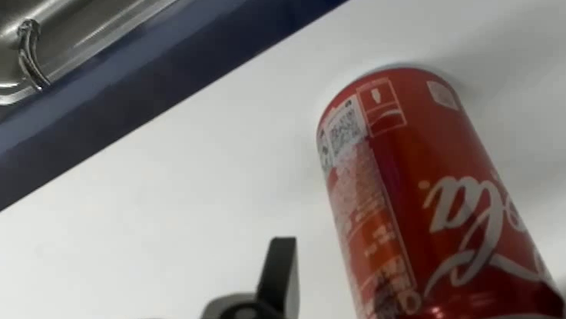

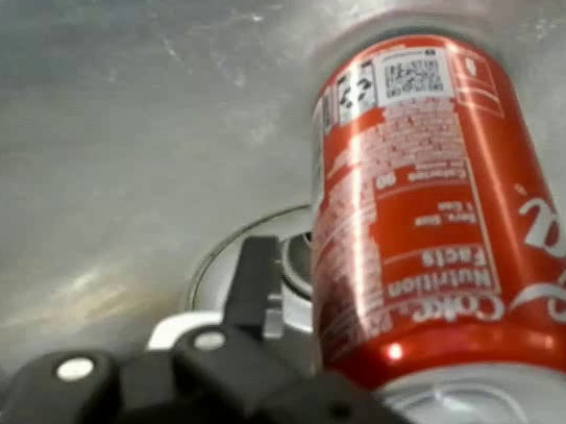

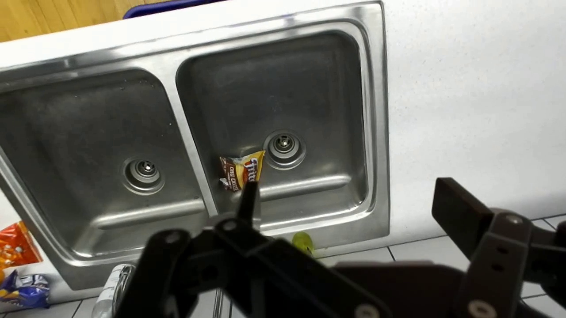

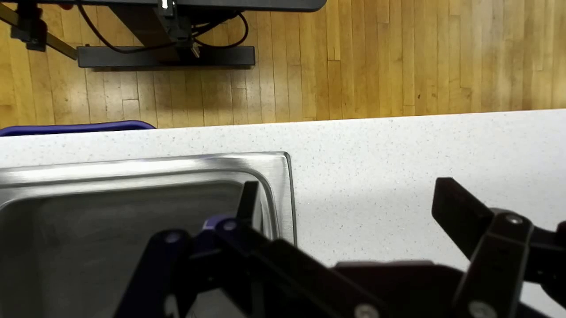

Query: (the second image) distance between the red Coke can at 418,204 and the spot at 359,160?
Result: Approx. 2.1 centimetres.
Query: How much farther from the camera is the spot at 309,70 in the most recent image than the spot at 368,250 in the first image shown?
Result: 122.1 centimetres.
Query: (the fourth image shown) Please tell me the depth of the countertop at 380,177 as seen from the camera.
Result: Approx. 53.2 centimetres.
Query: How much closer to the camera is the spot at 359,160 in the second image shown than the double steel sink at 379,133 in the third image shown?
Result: 48.6 centimetres.
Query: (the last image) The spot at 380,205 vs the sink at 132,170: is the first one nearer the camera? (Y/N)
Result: N.
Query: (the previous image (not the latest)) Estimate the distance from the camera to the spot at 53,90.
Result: Approx. 66.8 centimetres.
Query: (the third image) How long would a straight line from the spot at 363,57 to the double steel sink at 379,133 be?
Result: Approx. 15.0 centimetres.
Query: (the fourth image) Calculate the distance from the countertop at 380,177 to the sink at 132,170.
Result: Approx. 37.2 centimetres.
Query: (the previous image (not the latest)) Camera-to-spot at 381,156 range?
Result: Approx. 66.1 centimetres.
